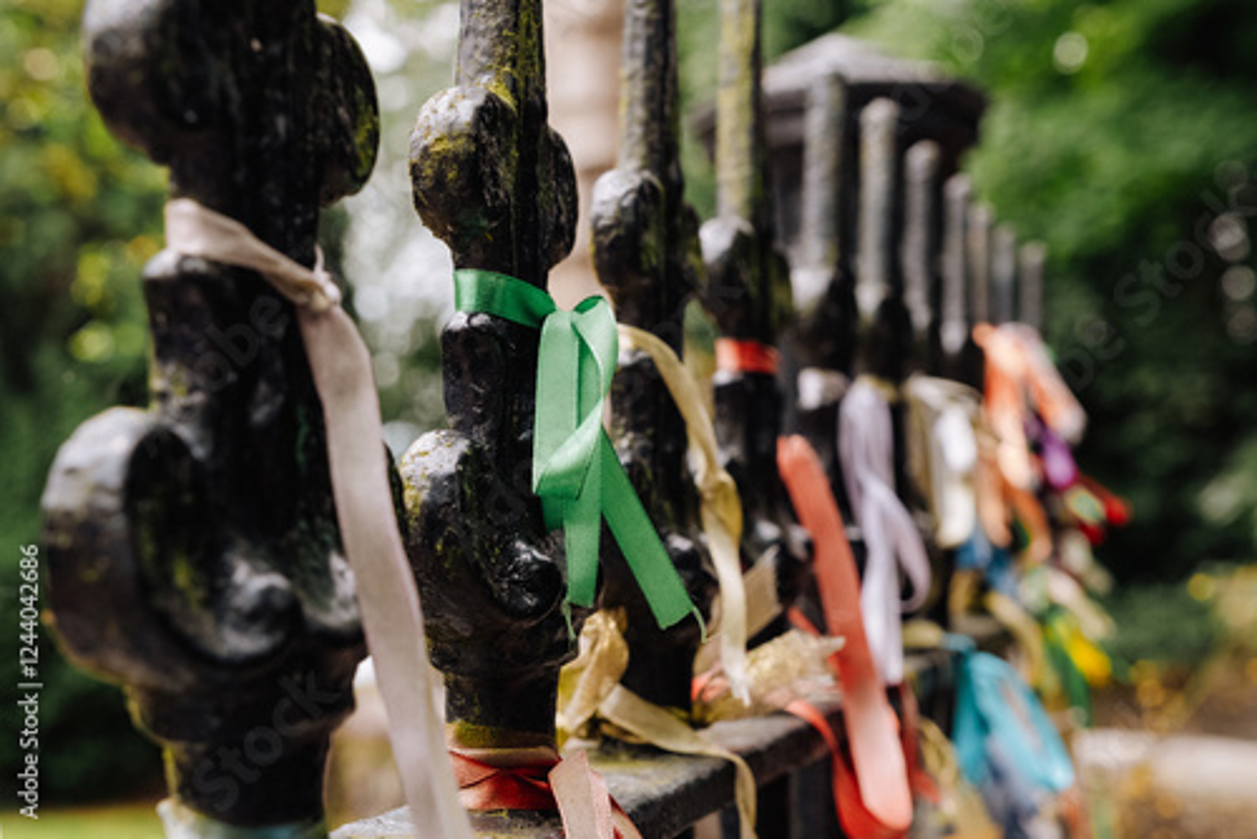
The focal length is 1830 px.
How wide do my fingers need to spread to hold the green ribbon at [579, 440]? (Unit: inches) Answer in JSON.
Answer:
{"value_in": 1.1}
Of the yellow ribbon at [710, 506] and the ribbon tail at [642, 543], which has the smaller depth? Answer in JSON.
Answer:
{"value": "ribbon tail"}
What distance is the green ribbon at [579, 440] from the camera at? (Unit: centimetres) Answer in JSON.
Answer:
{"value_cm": 65.3}
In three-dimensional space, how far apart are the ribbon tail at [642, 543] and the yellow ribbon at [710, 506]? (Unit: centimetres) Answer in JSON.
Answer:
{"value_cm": 12.4}
